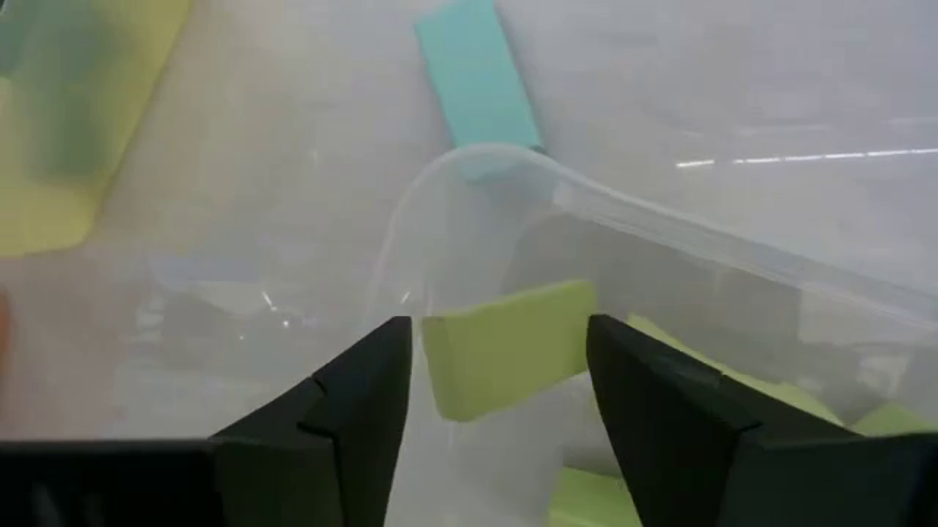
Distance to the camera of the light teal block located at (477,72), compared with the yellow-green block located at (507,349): farther.
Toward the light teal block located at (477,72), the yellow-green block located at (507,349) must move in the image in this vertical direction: up.
